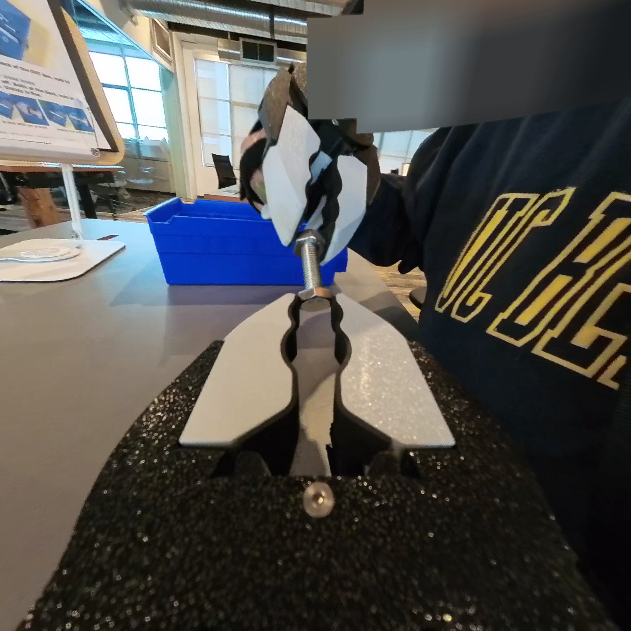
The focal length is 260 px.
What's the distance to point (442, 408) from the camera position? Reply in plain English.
Somewhere near 7.2 cm.

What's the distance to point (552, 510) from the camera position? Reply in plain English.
Somewhere near 12.5 cm.

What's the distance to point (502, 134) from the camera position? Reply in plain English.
Somewhere near 19.6 cm.

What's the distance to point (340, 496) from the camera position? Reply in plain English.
Somewhere near 5.0 cm.

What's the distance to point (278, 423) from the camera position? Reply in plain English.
Somewhere near 6.8 cm.

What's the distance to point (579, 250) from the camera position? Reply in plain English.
Somewhere near 13.0 cm.

